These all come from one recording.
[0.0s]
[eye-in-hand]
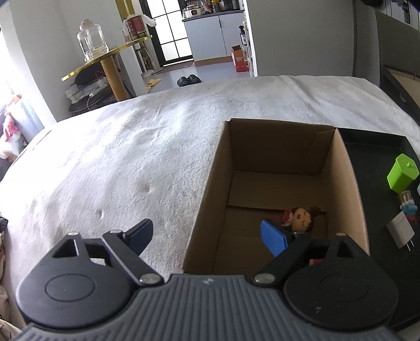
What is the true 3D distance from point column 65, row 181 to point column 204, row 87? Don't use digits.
fifty-one centimetres
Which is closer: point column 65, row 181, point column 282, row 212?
point column 282, row 212
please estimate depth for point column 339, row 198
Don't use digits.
eighteen centimetres
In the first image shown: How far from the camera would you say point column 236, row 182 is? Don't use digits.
twenty-seven centimetres
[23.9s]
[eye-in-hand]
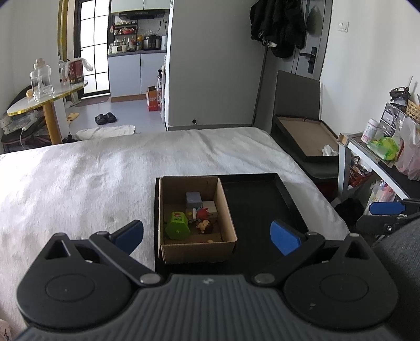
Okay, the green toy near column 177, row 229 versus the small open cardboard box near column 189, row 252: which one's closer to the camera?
the small open cardboard box
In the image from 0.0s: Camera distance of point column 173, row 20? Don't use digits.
two hundred eighteen centimetres
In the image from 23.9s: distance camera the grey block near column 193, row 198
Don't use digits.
forty-seven centimetres
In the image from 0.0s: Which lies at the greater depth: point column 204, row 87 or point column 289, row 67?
point column 289, row 67
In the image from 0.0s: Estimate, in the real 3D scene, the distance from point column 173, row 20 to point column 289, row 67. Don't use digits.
two hundred six centimetres
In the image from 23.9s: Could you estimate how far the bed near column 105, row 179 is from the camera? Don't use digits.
fifty-seven centimetres
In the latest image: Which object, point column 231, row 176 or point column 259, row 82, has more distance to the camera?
point column 259, row 82
